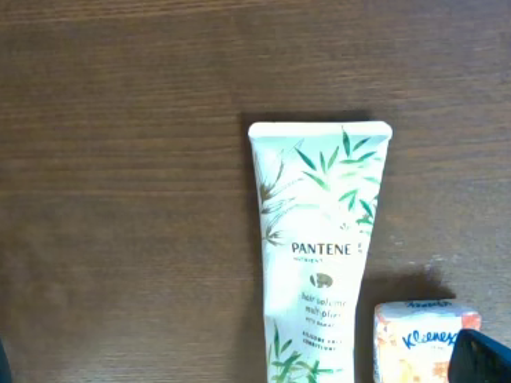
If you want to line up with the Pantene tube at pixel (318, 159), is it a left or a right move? I'm going with right.
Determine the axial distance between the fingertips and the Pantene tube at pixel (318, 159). Close to 15.4 cm.
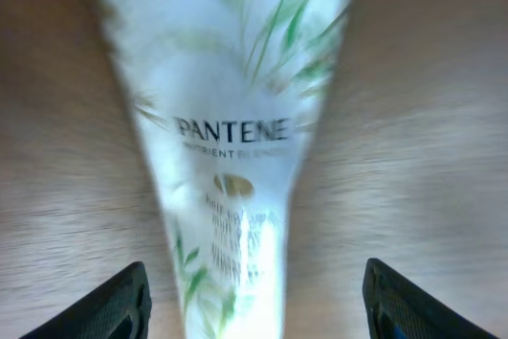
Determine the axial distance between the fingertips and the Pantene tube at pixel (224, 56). Close to 3.0 cm.
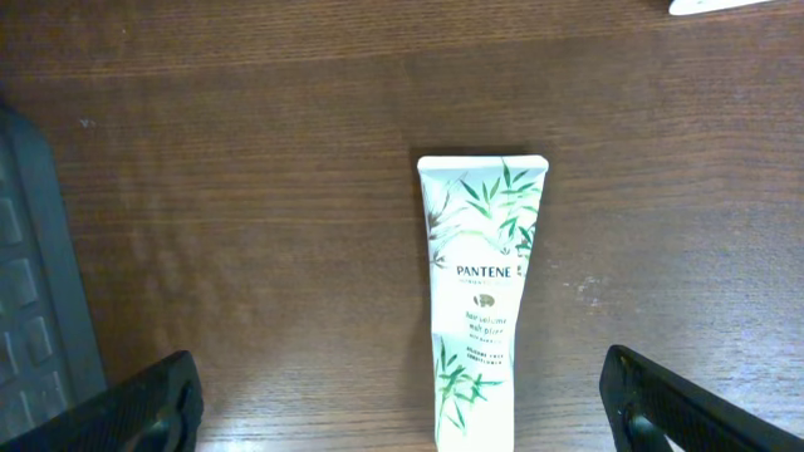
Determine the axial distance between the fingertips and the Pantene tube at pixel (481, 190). Close to 15.3 cm.
